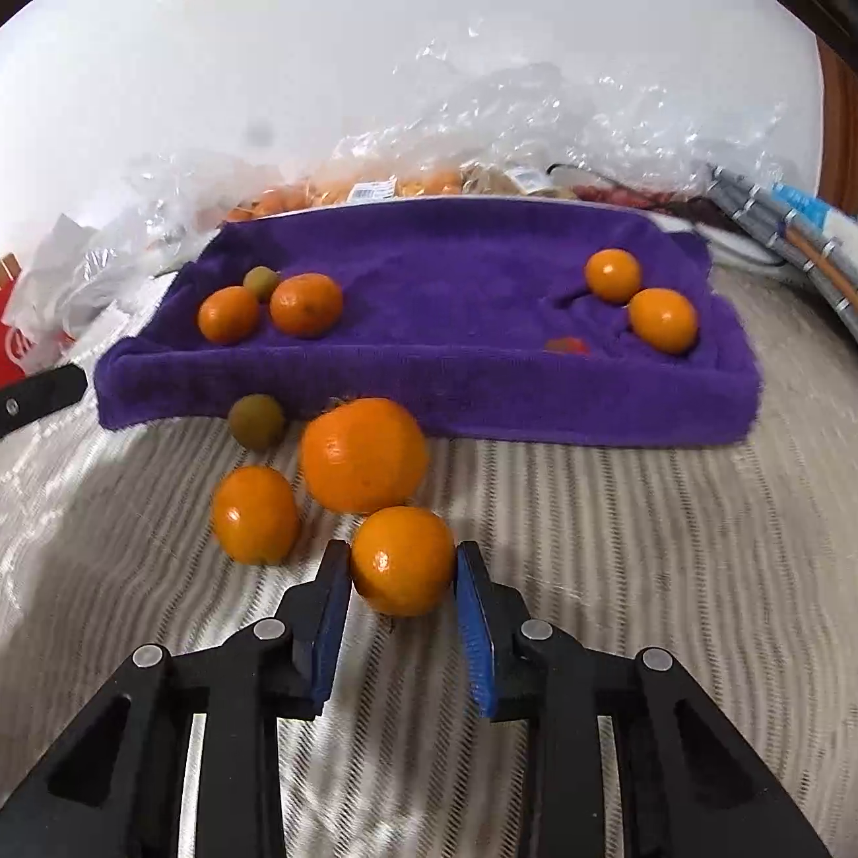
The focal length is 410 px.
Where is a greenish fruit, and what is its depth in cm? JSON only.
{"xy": [257, 418], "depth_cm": 16.9}
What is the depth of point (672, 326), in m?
0.155
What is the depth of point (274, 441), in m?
0.177
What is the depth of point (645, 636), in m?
0.102
